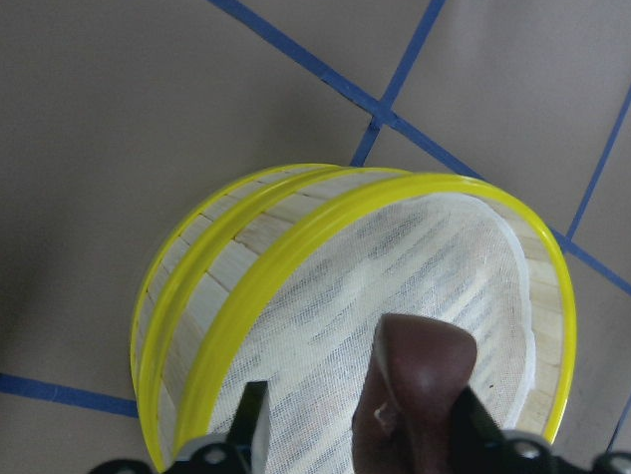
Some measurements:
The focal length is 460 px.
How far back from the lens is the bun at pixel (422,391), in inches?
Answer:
5.5 in
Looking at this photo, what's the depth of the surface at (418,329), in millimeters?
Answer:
151 mm
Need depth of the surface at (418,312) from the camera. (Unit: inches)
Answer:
9.7 in
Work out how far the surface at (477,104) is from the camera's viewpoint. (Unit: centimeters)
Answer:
35.2 cm
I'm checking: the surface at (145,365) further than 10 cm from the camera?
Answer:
Yes
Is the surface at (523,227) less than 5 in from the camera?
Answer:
No
